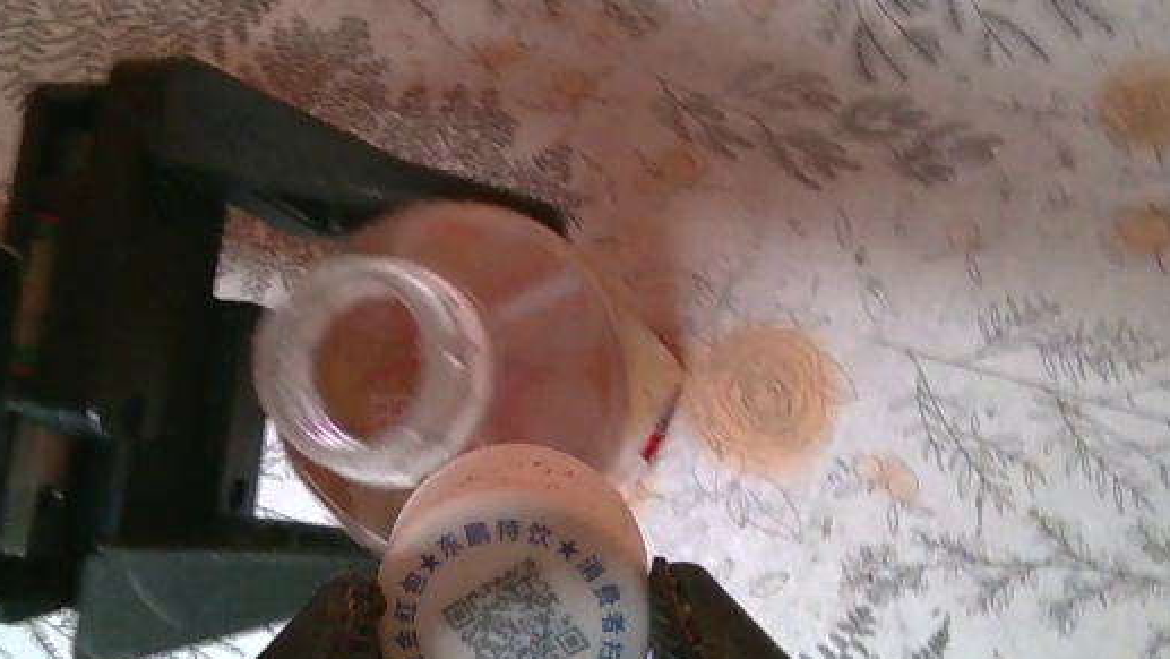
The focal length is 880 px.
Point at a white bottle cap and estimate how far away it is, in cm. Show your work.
Location: (517, 567)
Edges: (388, 600), (646, 591)
Apparent size = sqrt((646 - 388)^2 + (600 - 591)^2) = 258 px
Real size: about 2.7 cm
Distance = focal length * real size / apparent size = 880 * 2.7 / 258 = 9.2 cm
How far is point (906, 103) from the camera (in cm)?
27.4
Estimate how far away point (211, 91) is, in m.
0.16
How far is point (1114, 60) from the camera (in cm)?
26.2
